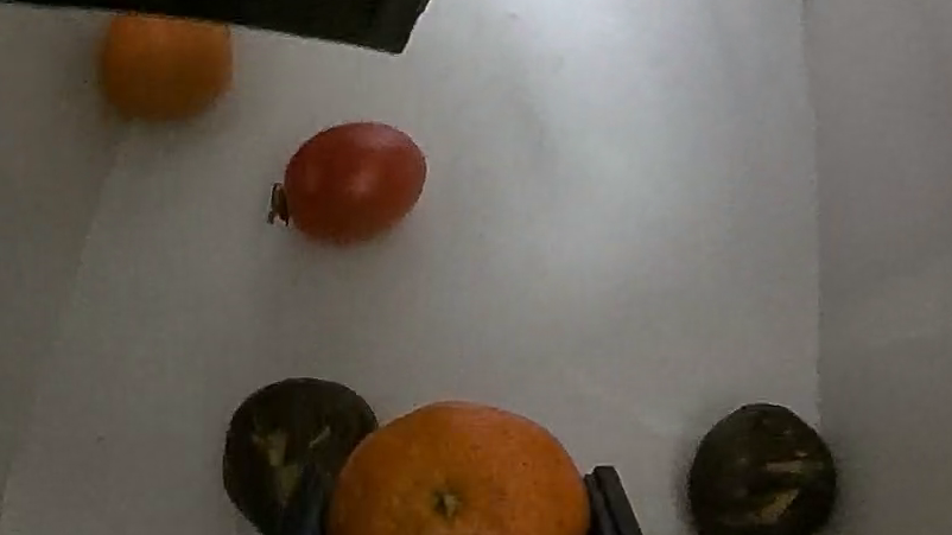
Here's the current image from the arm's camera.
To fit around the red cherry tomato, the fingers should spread 3.6 centimetres.
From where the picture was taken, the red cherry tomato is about 19.1 centimetres away.
